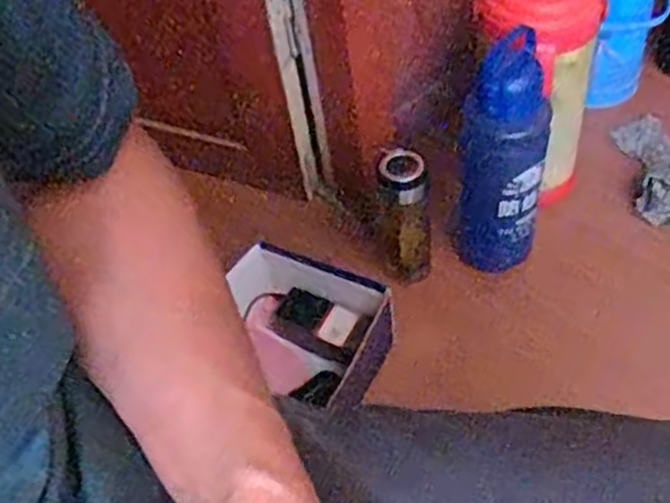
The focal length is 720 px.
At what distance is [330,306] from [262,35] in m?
0.337

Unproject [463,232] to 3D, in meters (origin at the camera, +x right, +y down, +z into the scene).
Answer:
(0.170, -0.024, 0.937)

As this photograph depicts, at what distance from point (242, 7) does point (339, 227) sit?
316 millimetres

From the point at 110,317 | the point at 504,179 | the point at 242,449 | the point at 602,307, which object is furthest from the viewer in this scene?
the point at 602,307

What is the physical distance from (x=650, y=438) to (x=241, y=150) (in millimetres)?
818

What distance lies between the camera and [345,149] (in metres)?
0.971

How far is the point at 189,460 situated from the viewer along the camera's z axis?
0.314m

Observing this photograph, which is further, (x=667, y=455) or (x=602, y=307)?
(x=602, y=307)

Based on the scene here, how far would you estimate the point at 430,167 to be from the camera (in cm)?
90.7

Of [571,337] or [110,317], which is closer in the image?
[110,317]

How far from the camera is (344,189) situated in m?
1.011

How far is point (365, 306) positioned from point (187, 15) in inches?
16.68

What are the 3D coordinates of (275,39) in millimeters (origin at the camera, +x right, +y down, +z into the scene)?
(-67, -252, 906)

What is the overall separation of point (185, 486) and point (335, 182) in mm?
727

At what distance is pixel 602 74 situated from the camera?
1106 millimetres

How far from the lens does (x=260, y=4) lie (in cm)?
87.9

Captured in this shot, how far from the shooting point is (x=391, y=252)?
1.018m

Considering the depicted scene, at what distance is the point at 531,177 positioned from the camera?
0.837 meters

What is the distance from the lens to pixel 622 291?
3.085ft

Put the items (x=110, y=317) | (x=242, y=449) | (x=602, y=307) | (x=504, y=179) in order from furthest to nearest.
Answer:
(x=602, y=307)
(x=504, y=179)
(x=110, y=317)
(x=242, y=449)

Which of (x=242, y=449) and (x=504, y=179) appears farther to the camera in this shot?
(x=504, y=179)

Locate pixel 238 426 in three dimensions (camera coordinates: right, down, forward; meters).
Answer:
(-0.041, 0.076, 0.311)

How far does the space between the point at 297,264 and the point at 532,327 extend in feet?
1.093
